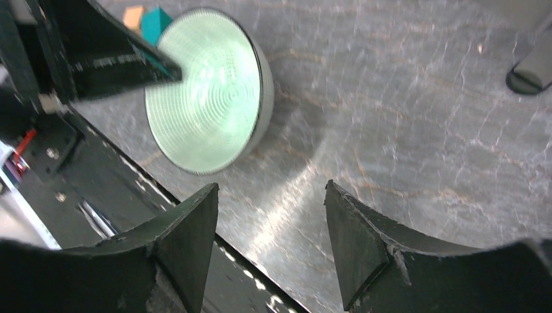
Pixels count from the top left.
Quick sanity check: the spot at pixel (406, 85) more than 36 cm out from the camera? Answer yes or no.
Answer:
No.
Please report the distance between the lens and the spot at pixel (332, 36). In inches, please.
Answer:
9.5
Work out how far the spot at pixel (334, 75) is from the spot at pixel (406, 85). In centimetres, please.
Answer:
5.6
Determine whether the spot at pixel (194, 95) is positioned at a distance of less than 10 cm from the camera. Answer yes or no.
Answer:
No.
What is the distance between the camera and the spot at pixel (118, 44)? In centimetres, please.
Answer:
18.9
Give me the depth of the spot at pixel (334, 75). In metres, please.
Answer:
0.232
